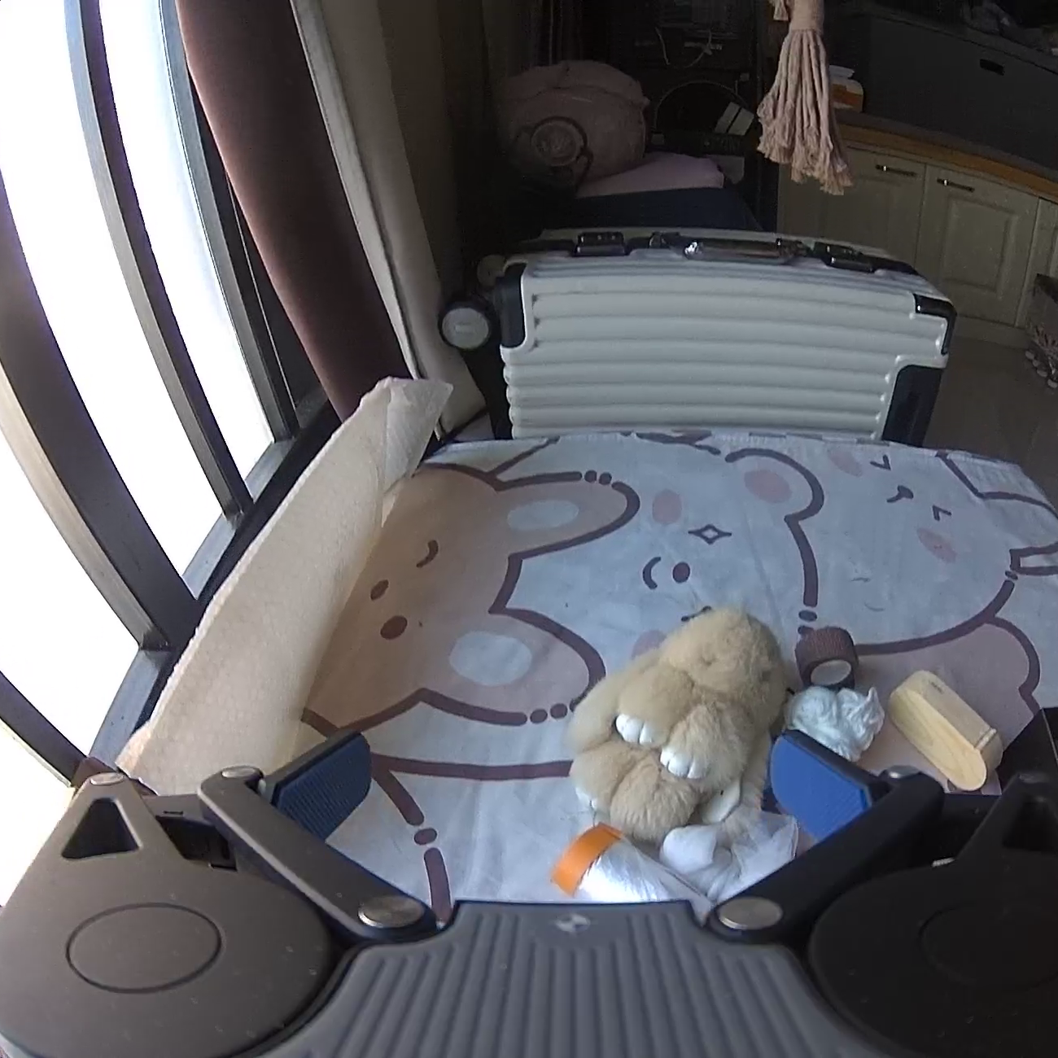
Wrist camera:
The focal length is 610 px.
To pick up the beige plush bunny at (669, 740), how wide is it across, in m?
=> Side to side, the width of the beige plush bunny at (669, 740) is about 0.144 metres.
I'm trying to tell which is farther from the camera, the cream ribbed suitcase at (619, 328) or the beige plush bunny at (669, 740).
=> Of the cream ribbed suitcase at (619, 328) and the beige plush bunny at (669, 740), the camera is farther from the cream ribbed suitcase.
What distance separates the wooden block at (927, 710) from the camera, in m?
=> The depth of the wooden block at (927, 710) is 0.346 metres.
